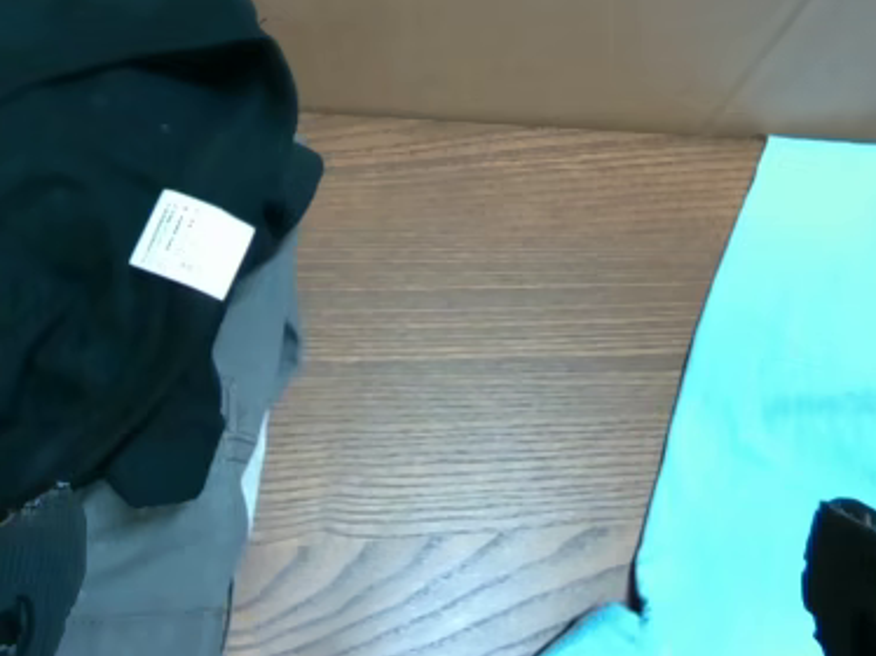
To grasp the white label at (195, 240), the gripper must open about 3 centimetres.
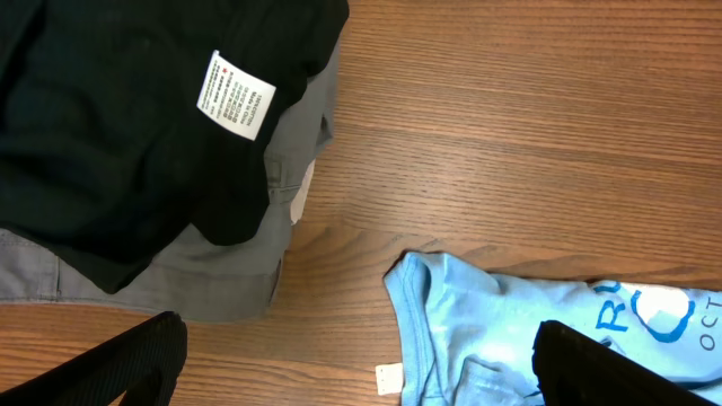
To grasp the small white tag at (237, 95), the gripper must open about 3 centimetres.
